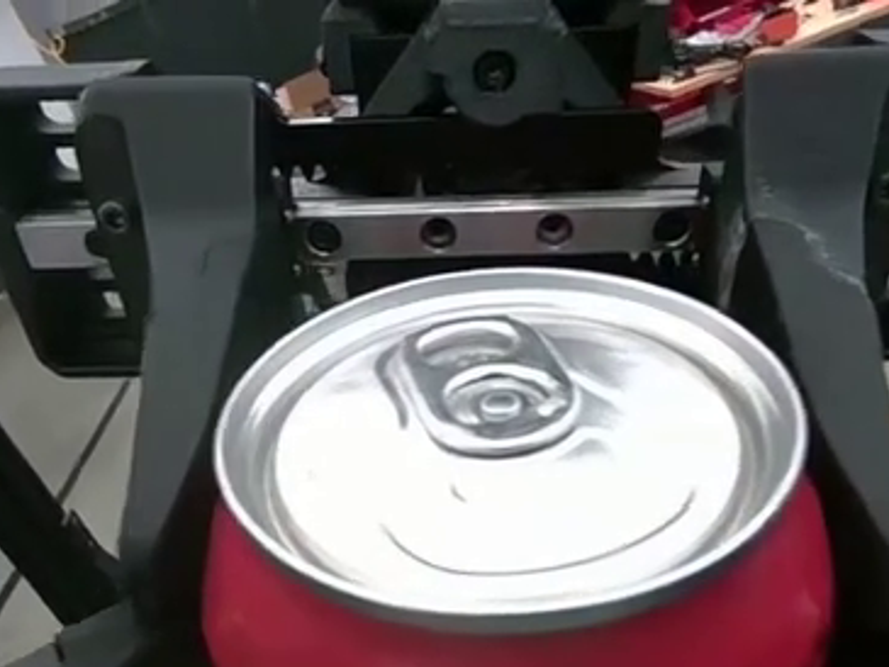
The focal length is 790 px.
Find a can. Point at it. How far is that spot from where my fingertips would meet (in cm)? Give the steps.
Where the fingertips would meet: at (510, 575), depth ≈ 10.9 cm
Can: at (520, 563), depth ≈ 6.4 cm
Ahead = object depth - fingertip depth = 6.4 - 10.9 = -4.5 cm
Right of the fingertips ≈ -0.4 cm
Down from the fingertips ≈ -0.9 cm
Straight-line distance = sqrt(ahead^2 + right^2 + down^2) = sqrt((-4.5)^2 + (-0.4)^2 + (-0.9)^2) = 4.6 cm
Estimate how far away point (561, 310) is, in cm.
8.8
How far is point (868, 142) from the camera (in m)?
0.11
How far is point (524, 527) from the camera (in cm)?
6.6
